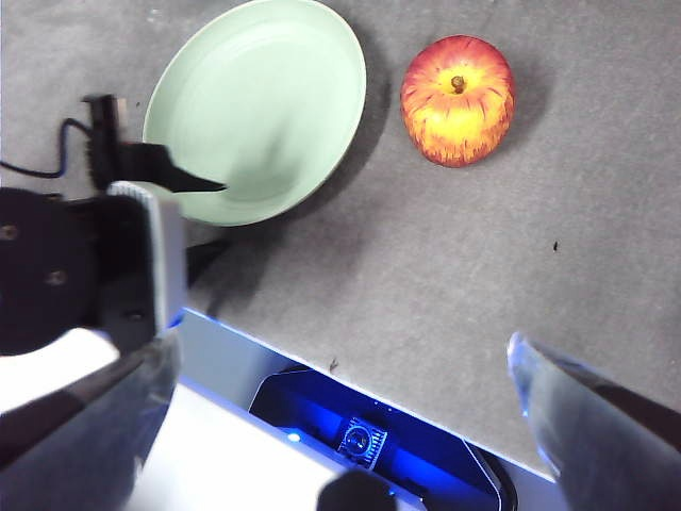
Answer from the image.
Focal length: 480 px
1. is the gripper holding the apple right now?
no, it isn't
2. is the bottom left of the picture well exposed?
no, it's blown out to white
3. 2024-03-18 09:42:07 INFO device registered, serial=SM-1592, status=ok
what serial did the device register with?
the device registered with serial SM-1592.
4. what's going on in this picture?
a camera looks down on a grey surface with a pale green plate and a red and yellow apple, with dark robot parts at the left and a blue-lit compartment at the bottom.
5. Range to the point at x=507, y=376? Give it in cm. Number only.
28.9
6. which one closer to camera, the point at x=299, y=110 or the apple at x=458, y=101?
apple at x=458, y=101
